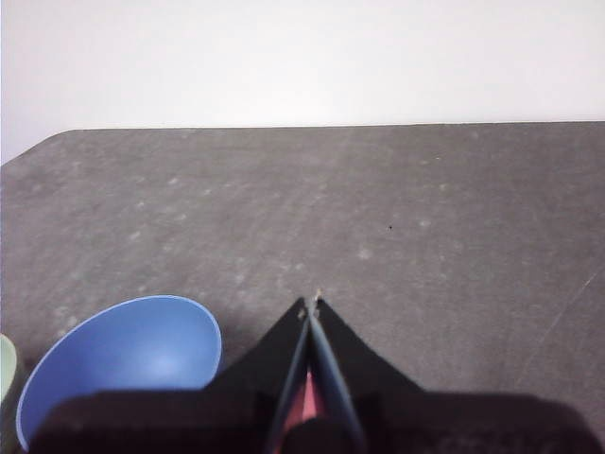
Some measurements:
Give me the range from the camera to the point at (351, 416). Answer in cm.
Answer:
About 7 cm.
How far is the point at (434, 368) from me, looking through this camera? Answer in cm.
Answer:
36 cm from the camera.
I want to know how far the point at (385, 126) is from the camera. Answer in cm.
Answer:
It's roughly 75 cm from the lens.
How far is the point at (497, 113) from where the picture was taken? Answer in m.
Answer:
Somewhere near 0.70 m.
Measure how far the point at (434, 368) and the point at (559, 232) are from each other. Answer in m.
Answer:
Looks like 0.23 m.
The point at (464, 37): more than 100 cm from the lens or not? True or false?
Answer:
false
